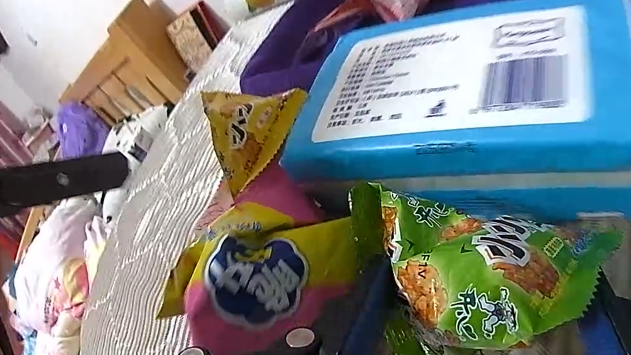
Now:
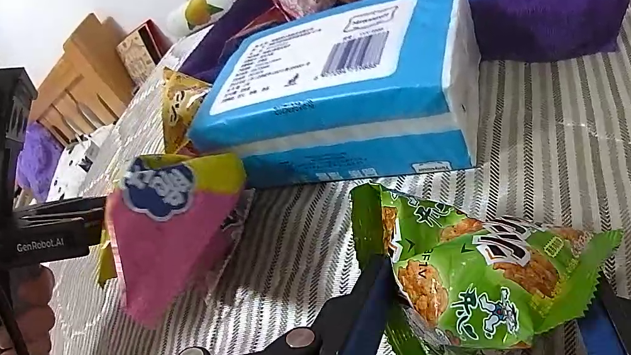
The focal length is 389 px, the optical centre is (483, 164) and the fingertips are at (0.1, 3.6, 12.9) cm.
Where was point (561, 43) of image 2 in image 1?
out of view
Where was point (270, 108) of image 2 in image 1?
[409, 145]
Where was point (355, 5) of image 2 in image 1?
[494, 10]
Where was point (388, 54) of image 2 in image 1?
[576, 90]
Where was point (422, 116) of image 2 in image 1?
[620, 170]
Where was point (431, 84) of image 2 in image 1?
out of view
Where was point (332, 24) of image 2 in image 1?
[472, 32]
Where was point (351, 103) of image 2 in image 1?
[534, 151]
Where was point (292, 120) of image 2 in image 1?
[440, 162]
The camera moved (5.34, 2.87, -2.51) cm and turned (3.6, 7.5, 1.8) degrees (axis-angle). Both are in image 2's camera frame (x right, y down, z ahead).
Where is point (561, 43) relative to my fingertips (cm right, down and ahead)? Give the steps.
Match in image 1: out of view, so can't triangulate
Estimated depth ≈ 21.4 cm
Right of the camera ≈ 4.5 cm
Down from the camera ≈ -7.0 cm
From the fingertips = (right, down, depth) - fingertips = (4.5, -7.0, 21.4) - (0.1, 3.6, 12.9) = (4.4, -10.6, 8.5) cm
If I closed now, would that point be between the fingertips? no
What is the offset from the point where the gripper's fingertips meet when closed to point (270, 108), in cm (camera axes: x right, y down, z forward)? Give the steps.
Match in image 1: (409, 145)
Lens distortion: too large to triangulate
Estimated depth ≈ 15.8 cm
Right of the camera ≈ -9.8 cm
Down from the camera ≈ -2.6 cm
From the fingertips = (right, down, depth) - fingertips = (-9.8, -2.6, 15.8) - (0.1, 3.6, 12.9) = (-9.9, -6.2, 2.9) cm
If I closed now, would that point be between the fingertips? no
